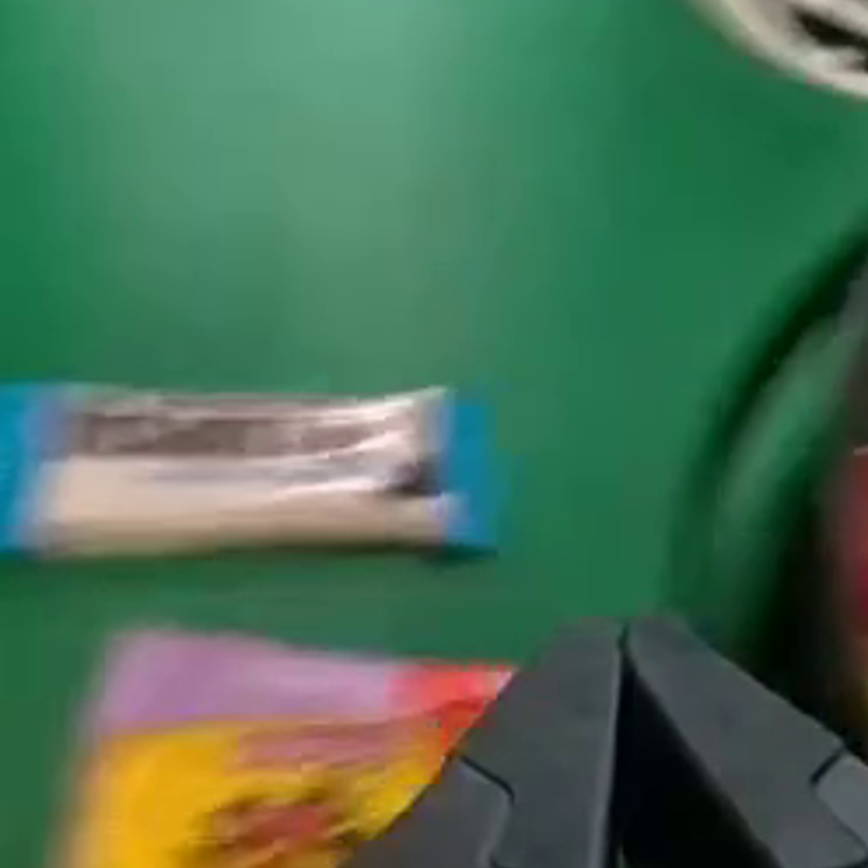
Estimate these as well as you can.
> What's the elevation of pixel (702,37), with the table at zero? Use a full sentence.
Measured up from the table, pixel (702,37) is at 0.0 centimeters.
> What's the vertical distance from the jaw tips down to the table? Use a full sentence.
The fingertips are 10.0 centimeters off the table.
